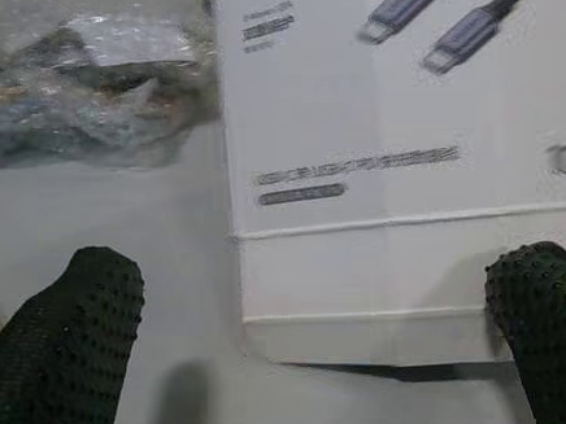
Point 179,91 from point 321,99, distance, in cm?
Roughly 12.0 centimeters in a straight line.
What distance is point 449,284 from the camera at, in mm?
I'd estimate 110 millimeters.
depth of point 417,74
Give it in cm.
That's 11.2 centimeters.
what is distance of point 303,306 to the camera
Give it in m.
I'd say 0.120 meters.
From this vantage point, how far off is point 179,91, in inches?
8.8 inches, roughly.
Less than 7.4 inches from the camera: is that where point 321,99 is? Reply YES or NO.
YES
